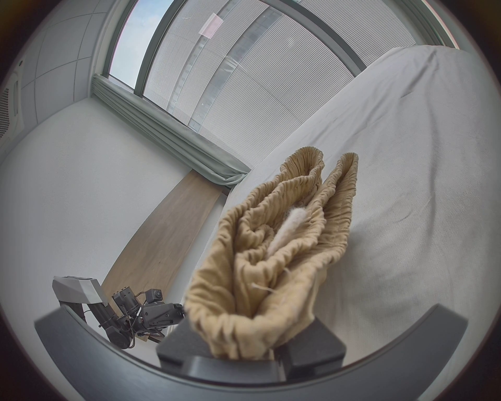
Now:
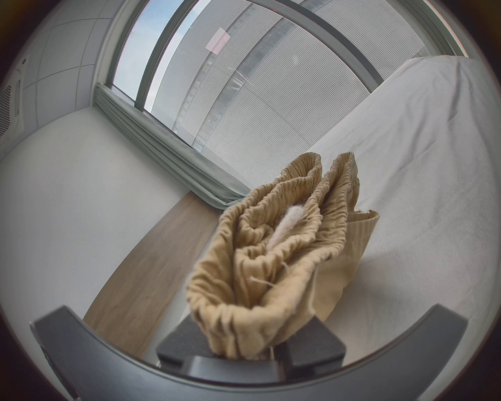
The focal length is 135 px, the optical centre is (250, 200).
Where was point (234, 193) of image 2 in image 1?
[233, 170]
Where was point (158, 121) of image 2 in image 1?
[157, 106]
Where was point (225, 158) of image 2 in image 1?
[223, 137]
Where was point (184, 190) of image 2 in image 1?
[187, 169]
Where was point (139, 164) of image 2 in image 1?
[143, 147]
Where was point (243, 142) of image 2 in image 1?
[239, 123]
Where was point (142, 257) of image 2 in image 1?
[153, 228]
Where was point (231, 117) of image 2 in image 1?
[228, 100]
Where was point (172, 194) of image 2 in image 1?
[176, 172]
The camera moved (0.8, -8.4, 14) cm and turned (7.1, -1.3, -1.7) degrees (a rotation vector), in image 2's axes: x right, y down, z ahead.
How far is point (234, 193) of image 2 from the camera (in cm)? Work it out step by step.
Match in image 1: (233, 170)
Lens distortion: small
Corrected for the turn = (233, 170) rotated by (-7.1, 1.3, 1.7) degrees = (237, 187)
Shift in y = 187 - 193 = -6 px, too small to triangulate
Depth: about 120.2 cm
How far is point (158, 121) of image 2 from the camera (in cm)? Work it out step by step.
Match in image 1: (157, 106)
Lens distortion: too large to triangulate
Depth: about 109.9 cm
